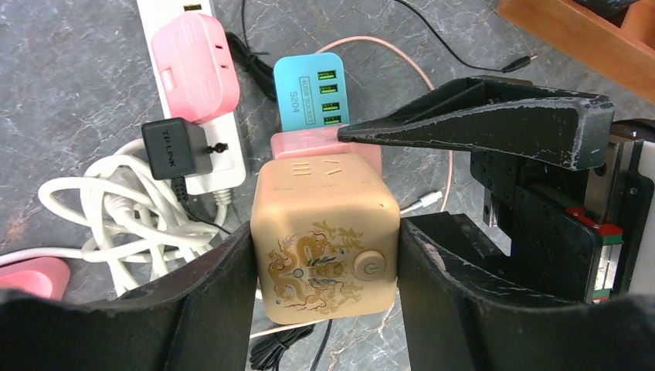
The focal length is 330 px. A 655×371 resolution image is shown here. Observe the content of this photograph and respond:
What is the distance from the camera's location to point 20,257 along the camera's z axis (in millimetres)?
254

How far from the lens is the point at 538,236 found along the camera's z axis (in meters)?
0.145

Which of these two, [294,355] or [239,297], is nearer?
[239,297]

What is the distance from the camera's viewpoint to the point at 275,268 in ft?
0.407

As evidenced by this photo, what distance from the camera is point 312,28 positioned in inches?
11.18

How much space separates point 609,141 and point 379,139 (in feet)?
0.297

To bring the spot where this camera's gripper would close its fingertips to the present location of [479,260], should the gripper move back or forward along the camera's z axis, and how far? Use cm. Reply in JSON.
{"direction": "forward", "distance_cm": 2.1}

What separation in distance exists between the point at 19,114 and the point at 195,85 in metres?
0.157

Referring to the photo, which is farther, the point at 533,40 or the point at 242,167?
the point at 533,40

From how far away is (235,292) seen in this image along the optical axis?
0.098 meters

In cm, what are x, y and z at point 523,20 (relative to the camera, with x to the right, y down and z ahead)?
(17.5, -15.3, 30.4)

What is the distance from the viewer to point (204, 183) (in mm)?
247

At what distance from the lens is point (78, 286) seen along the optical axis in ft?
0.871

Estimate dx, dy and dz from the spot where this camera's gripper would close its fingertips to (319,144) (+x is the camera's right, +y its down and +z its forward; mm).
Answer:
(-5, -42, 36)

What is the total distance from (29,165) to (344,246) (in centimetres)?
27.4

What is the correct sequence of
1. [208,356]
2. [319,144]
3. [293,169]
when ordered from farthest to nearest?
[319,144] → [293,169] → [208,356]

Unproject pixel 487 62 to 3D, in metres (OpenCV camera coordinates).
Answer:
(0.144, -0.116, 0.311)

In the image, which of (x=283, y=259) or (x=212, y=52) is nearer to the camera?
(x=283, y=259)

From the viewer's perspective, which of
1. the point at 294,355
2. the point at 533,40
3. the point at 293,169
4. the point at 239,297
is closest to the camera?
the point at 239,297

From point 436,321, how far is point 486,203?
14.2 cm

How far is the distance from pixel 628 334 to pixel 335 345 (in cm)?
29.8

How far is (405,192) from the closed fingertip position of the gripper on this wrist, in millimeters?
170

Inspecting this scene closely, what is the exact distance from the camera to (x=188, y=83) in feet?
0.707

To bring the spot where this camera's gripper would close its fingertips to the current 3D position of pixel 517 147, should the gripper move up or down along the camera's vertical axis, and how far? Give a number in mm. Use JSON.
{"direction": "up", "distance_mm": 33}

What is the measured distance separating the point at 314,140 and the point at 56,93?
219mm

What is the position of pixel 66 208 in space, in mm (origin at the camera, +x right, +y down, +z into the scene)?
(-180, 15, 223)

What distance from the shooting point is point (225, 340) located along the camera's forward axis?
8.7 centimetres
